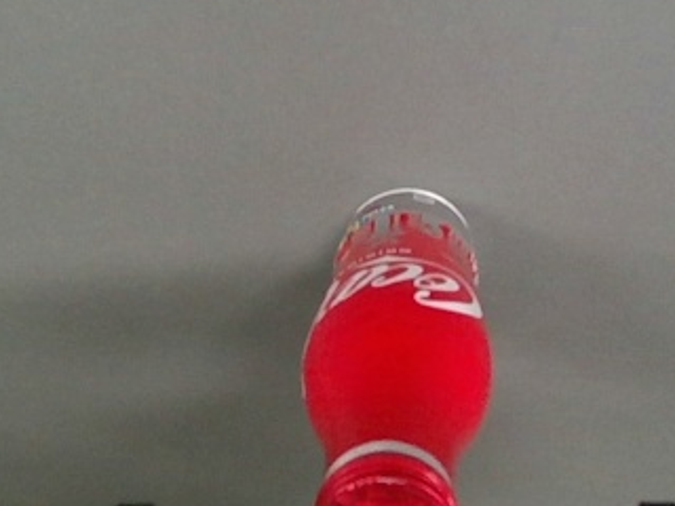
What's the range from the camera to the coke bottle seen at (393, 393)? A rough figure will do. It's about 7 inches away.
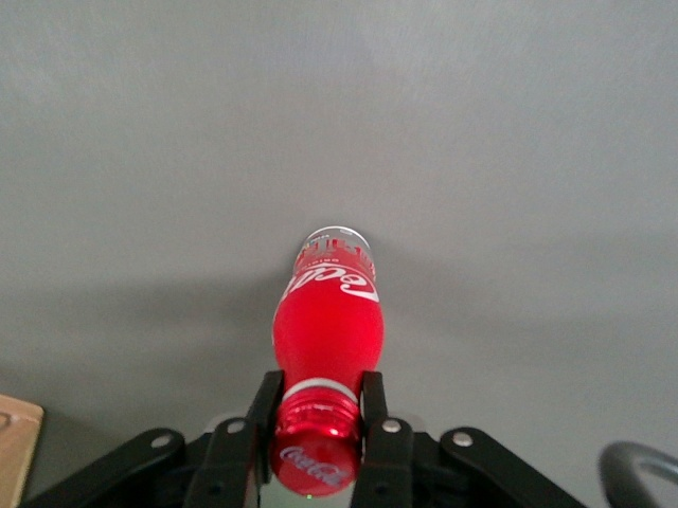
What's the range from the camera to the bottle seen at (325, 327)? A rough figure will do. It's about 6 inches away.
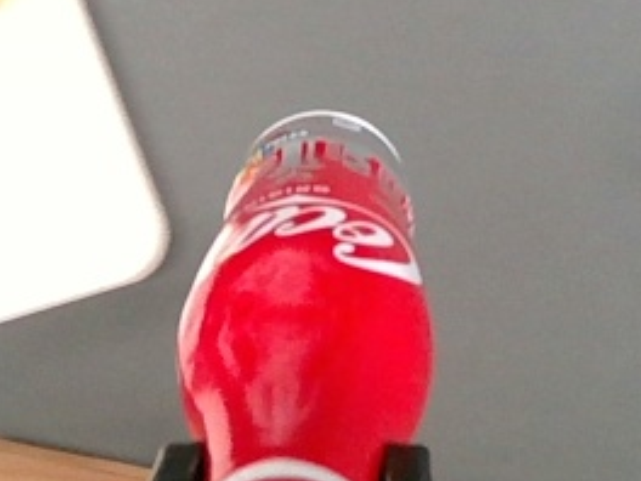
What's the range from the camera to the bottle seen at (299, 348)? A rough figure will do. It's about 7 inches away.
